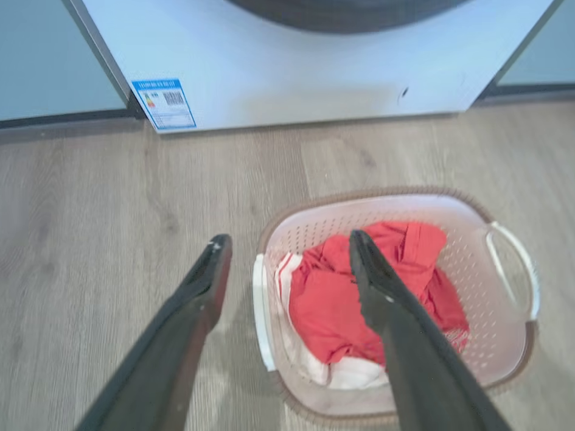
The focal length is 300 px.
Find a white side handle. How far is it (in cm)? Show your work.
Pixel: (259, 271)
Edge pixels: (256, 257), (267, 370)
Size in pixels = sqrt((267 - 256)^2 + (370 - 257)^2) = 114 px
Physical size ≈ 10.9 cm
Distance from the camera = focal length * physical size / size in pixels = 300 * 10.9 / 114 = 28.7 cm
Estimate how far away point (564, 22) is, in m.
0.44
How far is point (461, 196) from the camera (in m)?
0.37
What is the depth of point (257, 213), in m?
0.51
